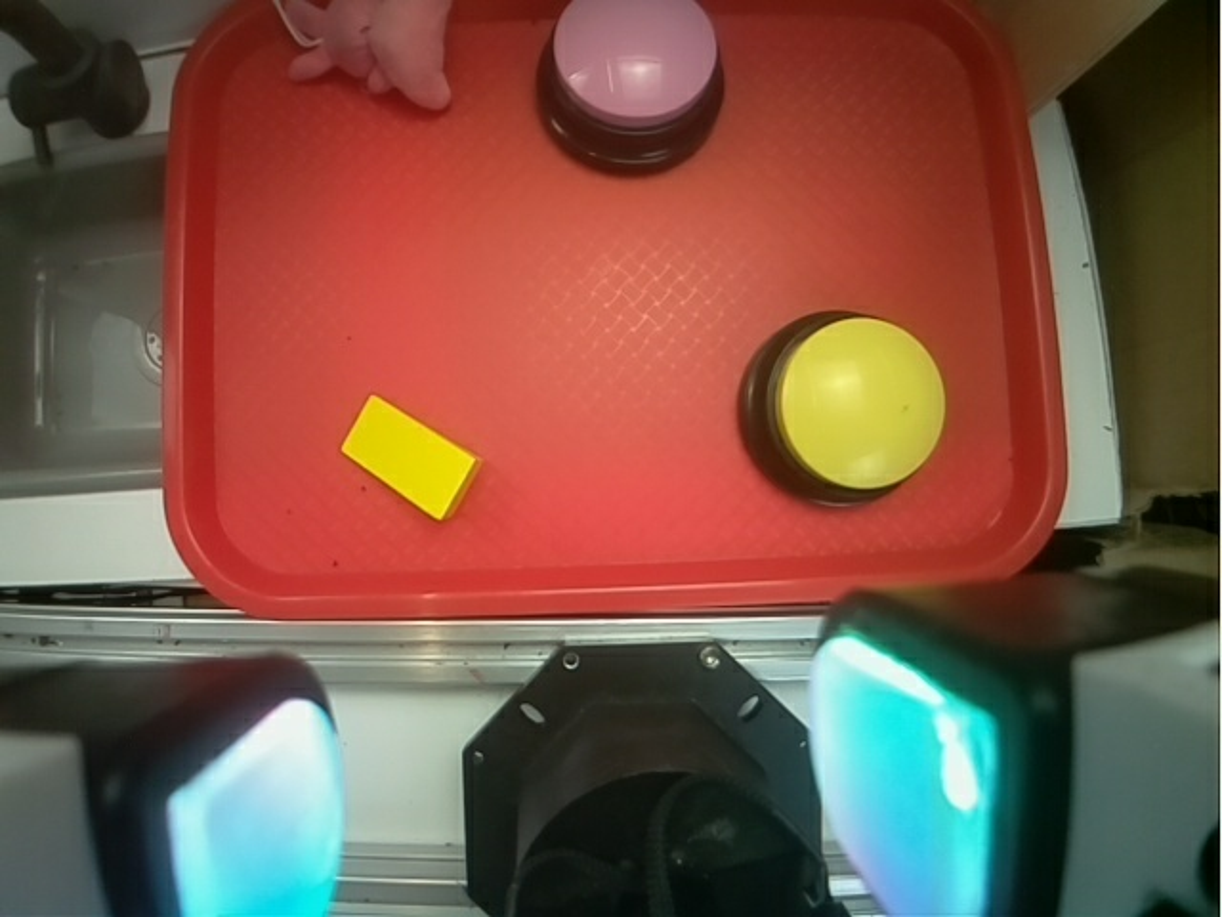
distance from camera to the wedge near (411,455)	13 inches
